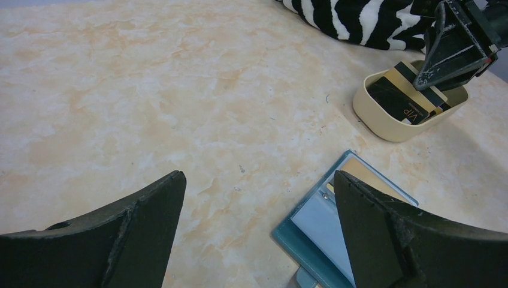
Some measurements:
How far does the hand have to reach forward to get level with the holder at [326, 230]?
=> 0.016 meters
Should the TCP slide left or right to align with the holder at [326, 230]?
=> right
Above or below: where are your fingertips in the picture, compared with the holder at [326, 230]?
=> above
